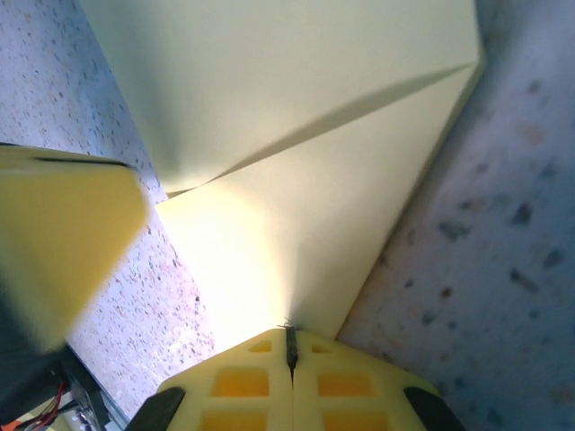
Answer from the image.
Can you tell if pixel column 154, row 262 is closer to the camera than the paper plane located at column 296, row 206? Answer yes or no.
Answer: no
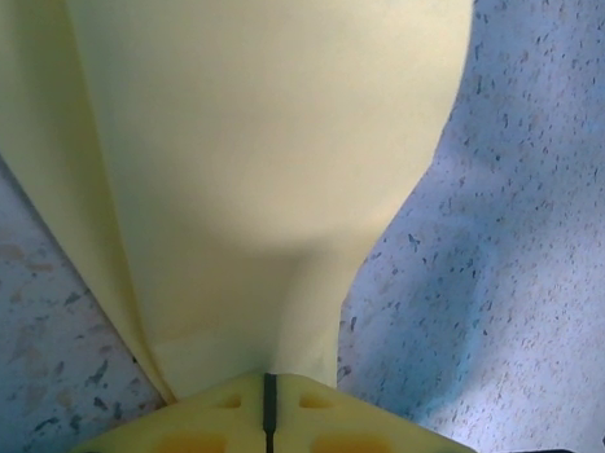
Can you tell if the paper located at column 263, row 100 is closer to the camera than pixel column 340, row 322? Answer yes or no.
Answer: yes
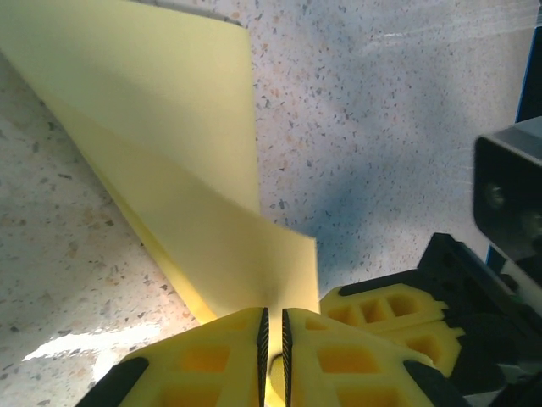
Can you tell if pixel column 229, row 218 is closer to the camera than pixel column 168, row 41? Answer yes or no.
Answer: no
